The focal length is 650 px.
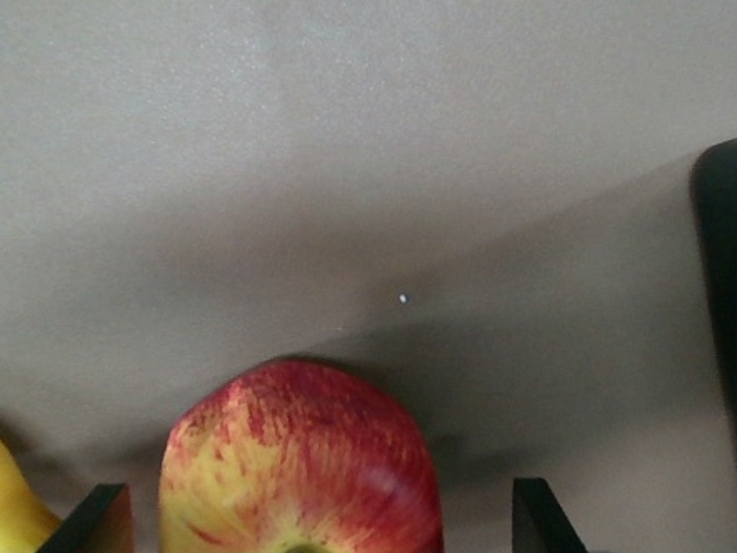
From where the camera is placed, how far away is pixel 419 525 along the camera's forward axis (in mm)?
138

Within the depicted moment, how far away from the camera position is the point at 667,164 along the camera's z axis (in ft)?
0.614

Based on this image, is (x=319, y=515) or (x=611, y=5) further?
(x=611, y=5)

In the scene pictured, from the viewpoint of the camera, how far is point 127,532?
0.492 ft

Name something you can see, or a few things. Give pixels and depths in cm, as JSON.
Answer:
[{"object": "apple", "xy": [299, 510], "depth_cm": 13.3}]

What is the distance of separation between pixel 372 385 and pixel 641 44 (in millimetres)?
121

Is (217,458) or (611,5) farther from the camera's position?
(611,5)

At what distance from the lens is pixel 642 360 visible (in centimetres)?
19.9

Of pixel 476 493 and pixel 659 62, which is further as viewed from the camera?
pixel 476 493

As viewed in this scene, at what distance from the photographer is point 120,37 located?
0.165 m

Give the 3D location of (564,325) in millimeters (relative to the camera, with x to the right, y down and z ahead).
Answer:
(58, 15, 193)

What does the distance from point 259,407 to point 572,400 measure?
10.2 centimetres

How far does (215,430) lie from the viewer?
144 millimetres

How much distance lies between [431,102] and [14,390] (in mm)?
141

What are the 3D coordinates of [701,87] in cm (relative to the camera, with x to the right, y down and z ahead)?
(9.6, -5.5, 18.3)

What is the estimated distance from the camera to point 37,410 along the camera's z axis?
0.183 m

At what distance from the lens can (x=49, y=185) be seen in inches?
6.73

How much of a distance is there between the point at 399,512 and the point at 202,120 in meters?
0.110
